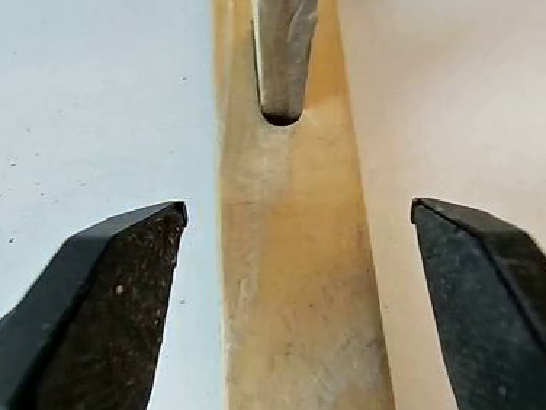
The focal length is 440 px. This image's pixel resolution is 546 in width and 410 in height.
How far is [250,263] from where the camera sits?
0.103m

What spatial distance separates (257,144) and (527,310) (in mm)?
71

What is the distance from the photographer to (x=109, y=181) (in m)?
0.140

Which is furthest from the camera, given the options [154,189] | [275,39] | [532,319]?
[154,189]

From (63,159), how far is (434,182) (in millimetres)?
118

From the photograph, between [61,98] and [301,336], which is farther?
[61,98]

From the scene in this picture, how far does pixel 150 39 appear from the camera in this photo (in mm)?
155

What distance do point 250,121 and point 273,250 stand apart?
0.034 meters

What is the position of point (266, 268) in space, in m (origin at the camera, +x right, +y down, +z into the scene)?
(-0.001, 0.015, 0.102)

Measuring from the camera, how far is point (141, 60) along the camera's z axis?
15.3cm

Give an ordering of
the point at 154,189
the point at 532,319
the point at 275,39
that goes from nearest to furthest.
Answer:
1. the point at 532,319
2. the point at 275,39
3. the point at 154,189

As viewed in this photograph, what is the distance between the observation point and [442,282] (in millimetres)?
85

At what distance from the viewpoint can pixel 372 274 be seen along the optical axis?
103mm

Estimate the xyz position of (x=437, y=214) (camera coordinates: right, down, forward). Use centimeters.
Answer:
(3.2, 0.2, 8.5)

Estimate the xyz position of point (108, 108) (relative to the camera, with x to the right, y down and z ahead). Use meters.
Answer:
(-0.055, -0.033, 0.147)

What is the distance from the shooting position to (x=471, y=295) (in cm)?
7.4

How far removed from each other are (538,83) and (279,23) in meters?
0.112

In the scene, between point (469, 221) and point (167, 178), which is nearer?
point (469, 221)

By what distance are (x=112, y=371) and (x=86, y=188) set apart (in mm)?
83

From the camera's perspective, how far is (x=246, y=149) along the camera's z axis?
11.1 cm

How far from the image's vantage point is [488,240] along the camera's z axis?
0.069 m

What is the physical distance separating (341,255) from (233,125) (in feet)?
0.140

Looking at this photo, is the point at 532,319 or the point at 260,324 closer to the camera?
the point at 532,319
